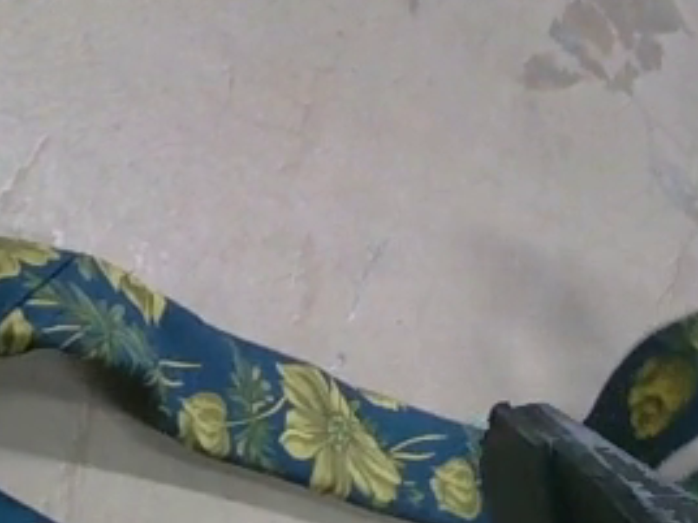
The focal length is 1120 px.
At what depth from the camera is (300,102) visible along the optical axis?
32.6 centimetres

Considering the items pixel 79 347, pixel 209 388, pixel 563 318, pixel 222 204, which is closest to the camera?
pixel 79 347

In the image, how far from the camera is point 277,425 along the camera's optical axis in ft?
0.919

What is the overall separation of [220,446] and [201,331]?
0.028 meters

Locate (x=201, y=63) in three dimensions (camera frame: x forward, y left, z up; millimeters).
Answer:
(305, 41, 54)

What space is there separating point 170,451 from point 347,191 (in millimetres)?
98

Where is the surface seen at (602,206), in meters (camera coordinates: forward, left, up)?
(0.410, -0.090, 0.020)

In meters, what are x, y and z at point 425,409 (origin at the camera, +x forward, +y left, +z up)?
(0.331, -0.022, -0.043)

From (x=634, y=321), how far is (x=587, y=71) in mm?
94

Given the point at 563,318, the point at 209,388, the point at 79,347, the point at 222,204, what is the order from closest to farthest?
1. the point at 79,347
2. the point at 209,388
3. the point at 222,204
4. the point at 563,318

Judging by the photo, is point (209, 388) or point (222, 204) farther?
point (222, 204)

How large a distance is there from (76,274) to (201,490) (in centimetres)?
7.5

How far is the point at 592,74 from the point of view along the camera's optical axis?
0.425 metres

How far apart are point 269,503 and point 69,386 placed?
2.50 inches

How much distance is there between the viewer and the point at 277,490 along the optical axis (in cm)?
29.2

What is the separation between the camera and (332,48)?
0.339 metres

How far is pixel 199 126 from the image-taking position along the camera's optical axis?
30.0cm

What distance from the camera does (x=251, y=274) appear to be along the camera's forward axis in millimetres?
301

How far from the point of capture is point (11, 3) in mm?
271

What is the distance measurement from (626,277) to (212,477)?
0.193 metres

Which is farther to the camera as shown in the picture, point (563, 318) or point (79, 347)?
point (563, 318)

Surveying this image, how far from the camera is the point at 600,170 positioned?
41.5 centimetres
